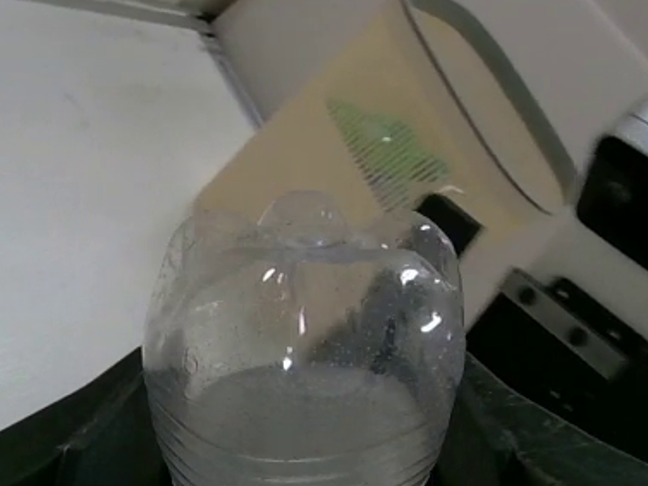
**Question:** Say how far pixel (566, 12) is from pixel (356, 346).
[A] 80 cm [B] 567 cm [C] 154 cm [D] 296 cm
**Answer:** [A]

**Question:** how far between pixel (492, 11) and pixel (129, 301)
[A] 56 cm [B] 37 cm [C] 86 cm [D] 131 cm
**Answer:** [A]

**Question:** What depth would a depth sensor at the camera report for pixel (492, 11)?
[A] 83 cm [B] 59 cm
**Answer:** [A]

**Question:** Checking: how far is pixel (129, 301) from my camera right now?
[A] 274 cm [B] 57 cm [C] 125 cm [D] 598 cm
**Answer:** [B]

**Question:** For this photo, is pixel (566, 12) or pixel (356, 346) closer to the camera?
[A] pixel (566, 12) [B] pixel (356, 346)
**Answer:** [B]

**Question:** Which of pixel (201, 143) and pixel (224, 402) is at the greater distance from the camera?
[A] pixel (201, 143) [B] pixel (224, 402)
**Answer:** [A]

**Question:** Please compute the straight-line distance between pixel (201, 143) and pixel (624, 390).
[A] 135 cm [B] 93 cm [C] 197 cm [D] 64 cm
**Answer:** [D]

**Question:** Say the depth of pixel (624, 390).
[A] 39 cm [B] 20 cm [C] 10 cm
**Answer:** [B]

